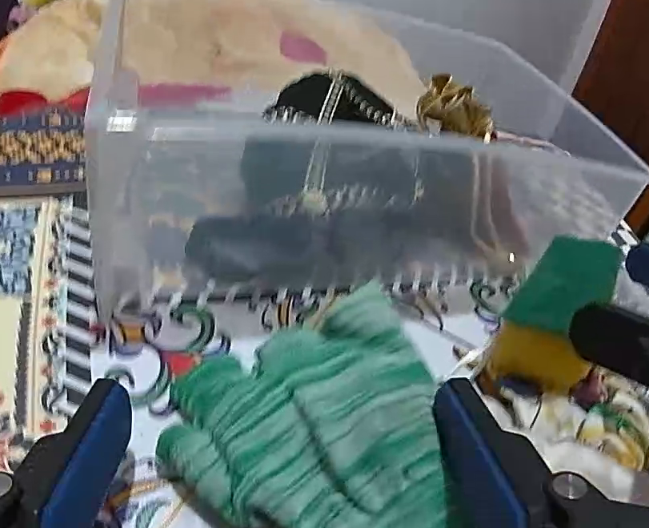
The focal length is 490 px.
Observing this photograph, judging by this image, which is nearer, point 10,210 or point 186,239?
point 186,239

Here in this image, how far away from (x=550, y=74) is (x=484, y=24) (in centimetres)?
55.3

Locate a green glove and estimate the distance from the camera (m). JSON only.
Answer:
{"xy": [332, 430], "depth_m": 0.117}

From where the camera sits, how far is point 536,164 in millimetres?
172

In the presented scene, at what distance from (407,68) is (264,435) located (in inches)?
10.25

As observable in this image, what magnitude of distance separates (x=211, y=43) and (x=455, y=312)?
19.1cm

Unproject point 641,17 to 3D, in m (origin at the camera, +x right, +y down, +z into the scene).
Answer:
(1.454, -1.088, 1.672)

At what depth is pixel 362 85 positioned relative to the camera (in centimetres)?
25.6

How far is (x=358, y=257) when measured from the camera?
185 millimetres

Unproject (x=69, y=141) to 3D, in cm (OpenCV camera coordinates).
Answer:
(-13.0, -6.3, 22.3)

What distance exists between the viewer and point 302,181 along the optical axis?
14.5cm

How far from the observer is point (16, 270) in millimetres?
160

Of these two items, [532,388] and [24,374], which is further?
[532,388]

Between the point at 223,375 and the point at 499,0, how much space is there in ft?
6.866

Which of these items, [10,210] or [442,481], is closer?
[442,481]

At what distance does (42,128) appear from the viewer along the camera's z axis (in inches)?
8.90

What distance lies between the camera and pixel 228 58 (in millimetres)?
259

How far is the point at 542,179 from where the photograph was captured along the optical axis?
18.0 cm
